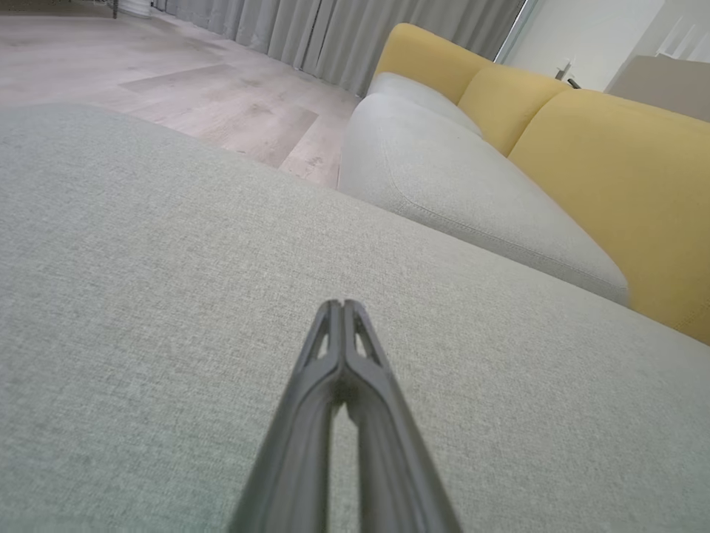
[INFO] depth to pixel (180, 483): 4.9 inches
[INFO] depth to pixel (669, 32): 58.8 inches
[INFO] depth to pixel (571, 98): 53.0 inches
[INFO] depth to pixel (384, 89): 74.6 inches
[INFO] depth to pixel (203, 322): 7.1 inches
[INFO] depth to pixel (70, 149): 10.6 inches
